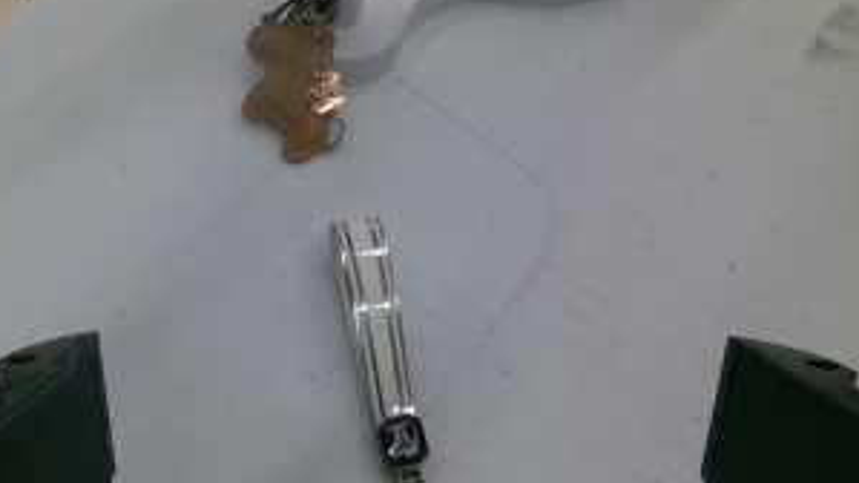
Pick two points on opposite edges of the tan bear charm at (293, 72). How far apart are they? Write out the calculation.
Real size ≈ 5.6 cm
Opposite edges: (293, 24), (293, 162)
Size in pixels = 162 - 24 = 138 px
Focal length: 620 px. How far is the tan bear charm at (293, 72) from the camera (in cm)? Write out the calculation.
Distance from the camera = focal length · real size / size in pixels = 620 · 5.6 / 138 = 25.2 cm
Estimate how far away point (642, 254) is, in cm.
25.1
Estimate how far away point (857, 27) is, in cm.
31.3
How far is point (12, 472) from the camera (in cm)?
6.8
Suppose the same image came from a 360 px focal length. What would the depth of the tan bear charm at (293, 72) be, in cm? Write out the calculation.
Distance from the camera = focal length · real size / size in pixels = 360 · 5.6 / 138 = 14.6 cm
